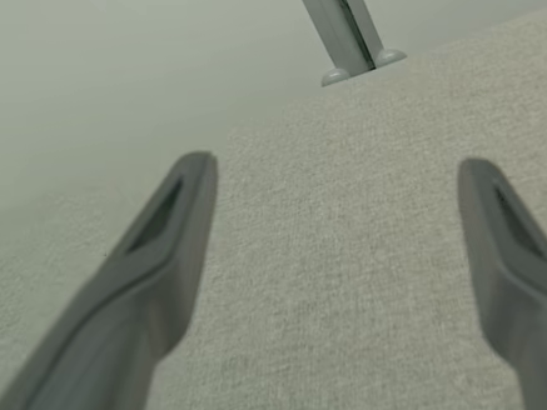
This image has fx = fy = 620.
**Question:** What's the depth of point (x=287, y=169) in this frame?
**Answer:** 34.8 cm

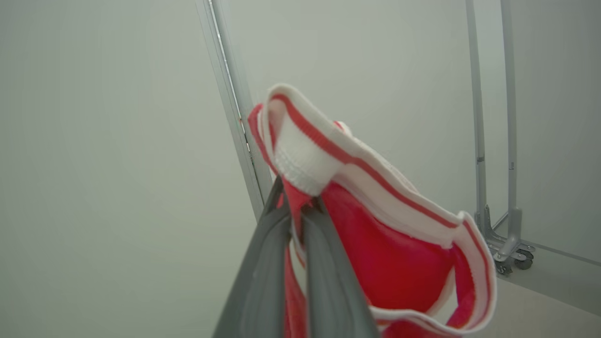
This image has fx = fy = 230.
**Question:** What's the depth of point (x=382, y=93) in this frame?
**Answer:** 71.6 cm

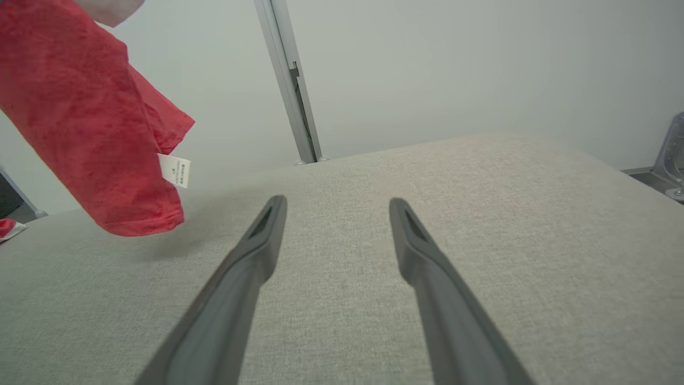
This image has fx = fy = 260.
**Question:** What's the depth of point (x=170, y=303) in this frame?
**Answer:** 22.5 cm

